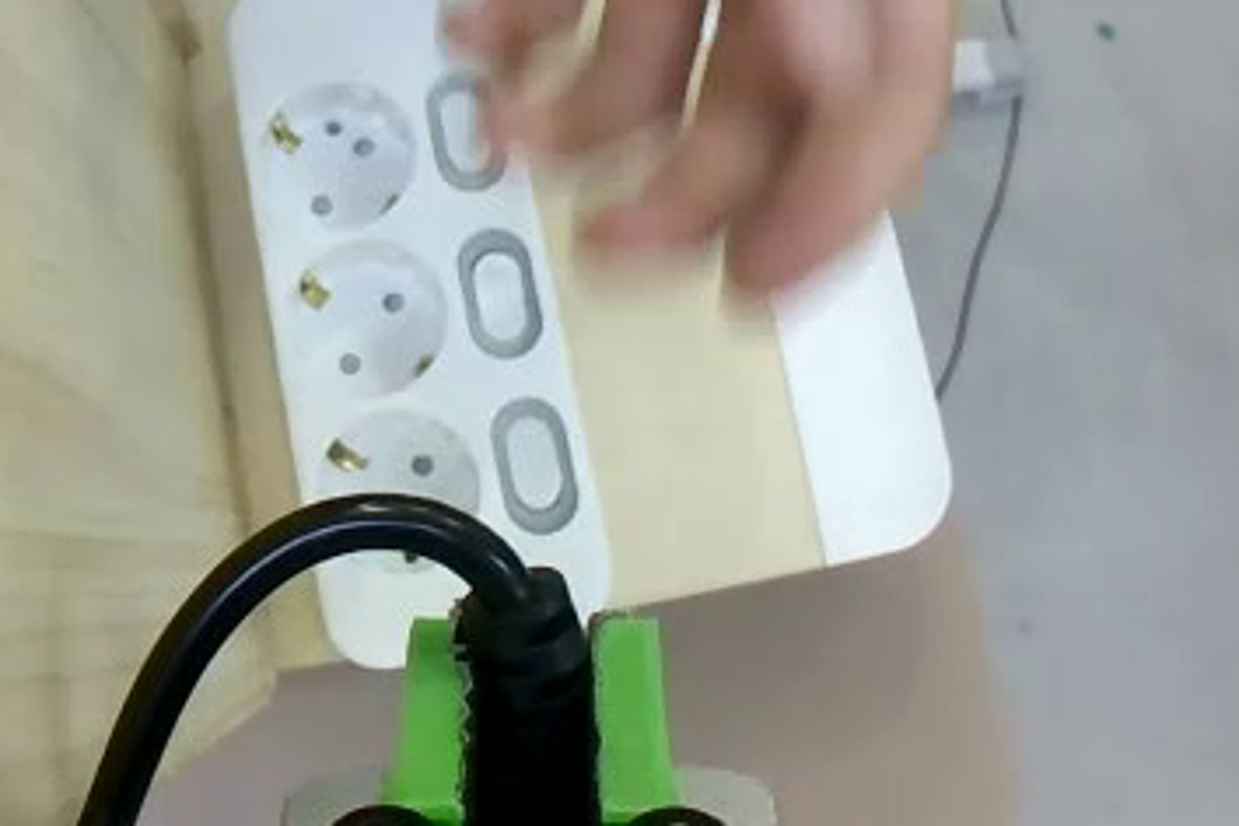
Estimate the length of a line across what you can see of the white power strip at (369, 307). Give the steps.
Physical size ≈ 6.7 cm
Opposite edges: (273, 328), (547, 270)
Apparent size = √((547 − 273)² + (328 − 270)²) = 280 px
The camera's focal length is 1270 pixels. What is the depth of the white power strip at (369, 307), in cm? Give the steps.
Distance = focal length × physical size ÷ apparent size = 1270 × 6.7 ÷ 280 = 30.4 cm
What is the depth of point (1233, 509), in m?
1.282
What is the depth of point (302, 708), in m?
0.366
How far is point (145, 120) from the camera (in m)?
0.277
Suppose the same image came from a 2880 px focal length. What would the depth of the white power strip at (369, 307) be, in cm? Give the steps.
Distance = focal length × physical size ÷ apparent size = 2880 × 6.7 ÷ 280 = 68.9 cm
